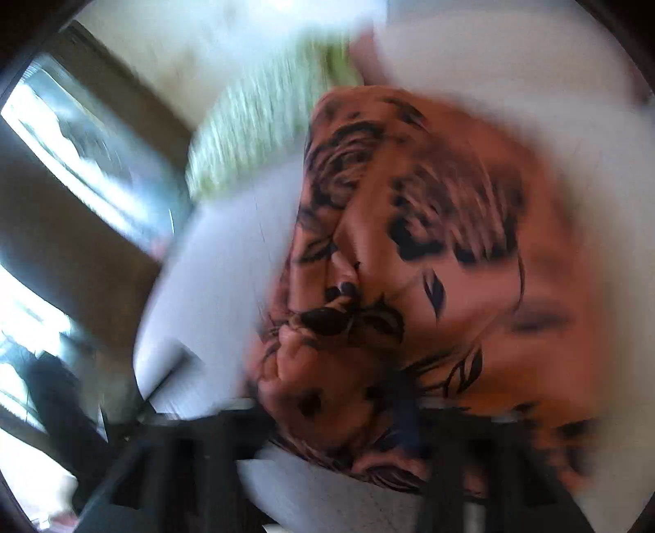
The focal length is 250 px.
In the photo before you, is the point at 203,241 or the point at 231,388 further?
the point at 203,241

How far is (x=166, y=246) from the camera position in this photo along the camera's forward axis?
848 millimetres

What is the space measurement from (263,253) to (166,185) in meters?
0.843

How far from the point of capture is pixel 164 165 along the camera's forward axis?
0.775 metres

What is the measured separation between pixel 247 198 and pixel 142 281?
2.140ft

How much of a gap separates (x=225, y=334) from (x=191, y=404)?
0.102 meters

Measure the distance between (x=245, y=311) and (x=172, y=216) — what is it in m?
0.856

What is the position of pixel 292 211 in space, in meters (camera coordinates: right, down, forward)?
(-0.055, -0.109, 0.345)

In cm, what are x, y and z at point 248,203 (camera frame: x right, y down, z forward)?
(-16.1, -16.3, 45.2)

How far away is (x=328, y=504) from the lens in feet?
0.429

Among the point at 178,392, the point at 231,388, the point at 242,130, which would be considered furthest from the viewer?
the point at 242,130

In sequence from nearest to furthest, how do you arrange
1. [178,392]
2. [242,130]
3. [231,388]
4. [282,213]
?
[231,388] → [178,392] → [282,213] → [242,130]

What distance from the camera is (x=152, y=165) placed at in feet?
2.401

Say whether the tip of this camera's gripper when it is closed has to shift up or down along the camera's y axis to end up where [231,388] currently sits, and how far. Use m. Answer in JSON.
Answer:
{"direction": "down", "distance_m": 0.067}

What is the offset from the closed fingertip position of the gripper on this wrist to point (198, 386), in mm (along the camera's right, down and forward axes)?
(-162, 84, 129)

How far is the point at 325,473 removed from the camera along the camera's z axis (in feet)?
0.475

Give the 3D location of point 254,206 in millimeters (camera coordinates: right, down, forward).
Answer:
(-140, -148, 429)

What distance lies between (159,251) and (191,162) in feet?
1.533

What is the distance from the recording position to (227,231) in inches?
17.23

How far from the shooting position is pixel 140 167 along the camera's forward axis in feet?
2.265

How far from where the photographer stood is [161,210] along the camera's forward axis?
2.658 feet

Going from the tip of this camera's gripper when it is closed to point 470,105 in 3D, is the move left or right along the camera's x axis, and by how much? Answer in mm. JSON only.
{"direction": "right", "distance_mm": 233}

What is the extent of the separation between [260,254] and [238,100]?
397 mm

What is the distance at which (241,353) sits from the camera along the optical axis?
0.814ft

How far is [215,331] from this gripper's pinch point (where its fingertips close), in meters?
0.221

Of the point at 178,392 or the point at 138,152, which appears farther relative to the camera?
the point at 138,152

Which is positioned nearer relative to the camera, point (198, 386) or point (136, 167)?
point (198, 386)
